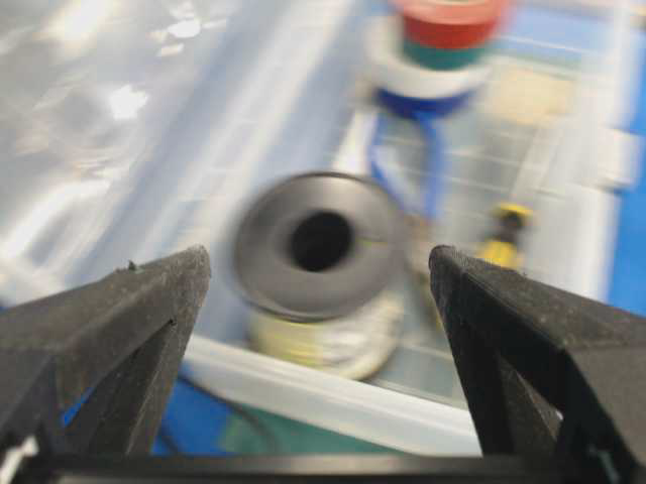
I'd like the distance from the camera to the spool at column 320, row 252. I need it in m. 0.304 m.
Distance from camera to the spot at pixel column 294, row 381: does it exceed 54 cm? No.
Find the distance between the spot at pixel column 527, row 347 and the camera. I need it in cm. 10.5 cm.
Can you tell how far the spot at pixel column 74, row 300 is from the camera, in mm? 117 mm.
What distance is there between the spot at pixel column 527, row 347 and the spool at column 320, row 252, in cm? 20.2 cm.
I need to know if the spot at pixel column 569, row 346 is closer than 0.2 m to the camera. Yes.
